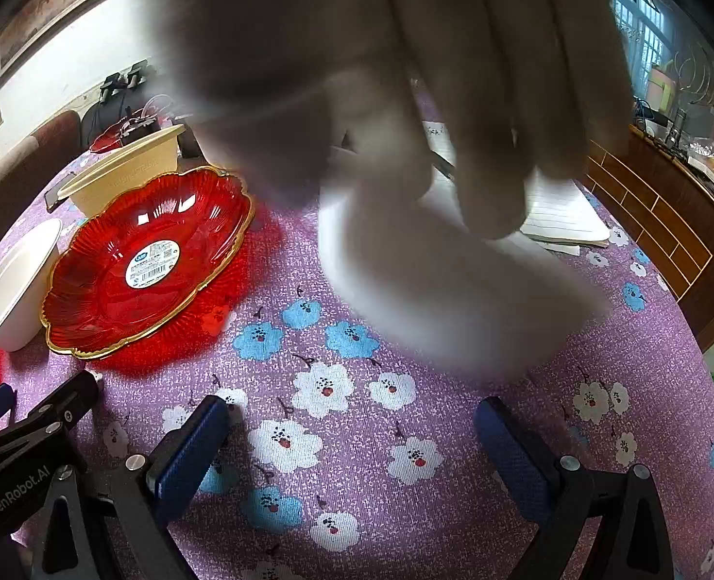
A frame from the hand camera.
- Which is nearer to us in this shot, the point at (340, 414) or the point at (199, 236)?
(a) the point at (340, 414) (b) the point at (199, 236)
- a
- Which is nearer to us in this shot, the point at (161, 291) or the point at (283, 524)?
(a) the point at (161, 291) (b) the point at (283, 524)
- b
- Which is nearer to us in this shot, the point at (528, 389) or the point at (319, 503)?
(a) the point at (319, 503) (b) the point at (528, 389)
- a
